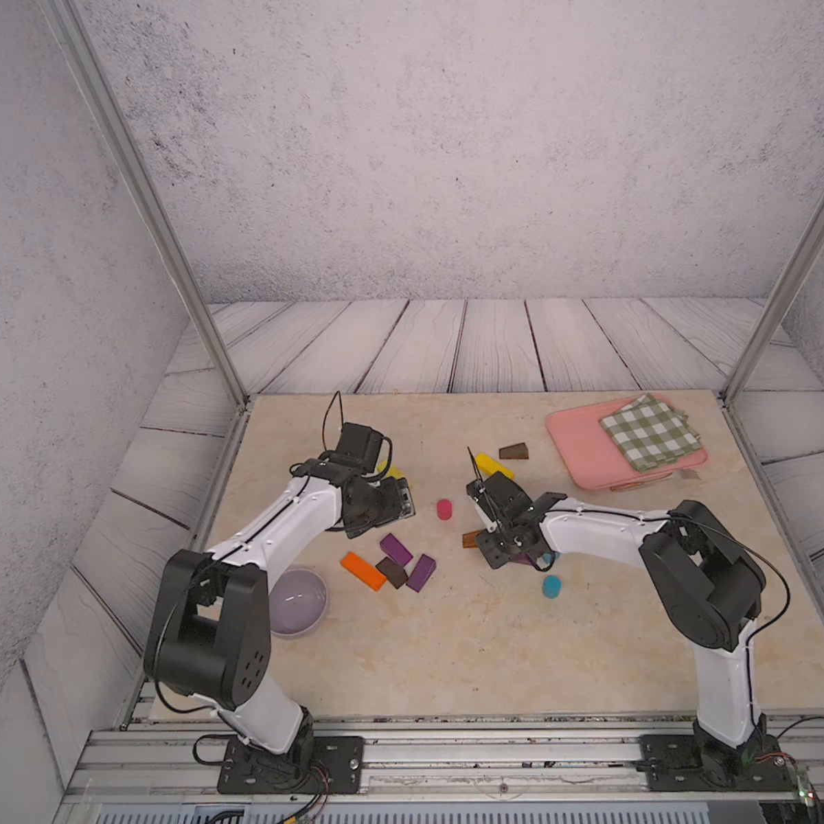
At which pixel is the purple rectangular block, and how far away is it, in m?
(424, 570), 0.936 m
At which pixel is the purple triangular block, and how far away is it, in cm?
(393, 548), 97.3 cm
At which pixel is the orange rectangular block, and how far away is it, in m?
(352, 562), 0.960 m
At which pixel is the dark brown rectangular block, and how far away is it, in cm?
(394, 574), 93.2 cm
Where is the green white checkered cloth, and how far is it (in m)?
(651, 434), 1.139 m
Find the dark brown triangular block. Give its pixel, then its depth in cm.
(519, 452), 112.3 cm
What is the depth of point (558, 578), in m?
0.94
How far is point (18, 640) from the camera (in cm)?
64.2
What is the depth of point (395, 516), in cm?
81.6
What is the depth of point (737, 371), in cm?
120.2
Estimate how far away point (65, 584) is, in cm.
72.0
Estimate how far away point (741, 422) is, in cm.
124.1
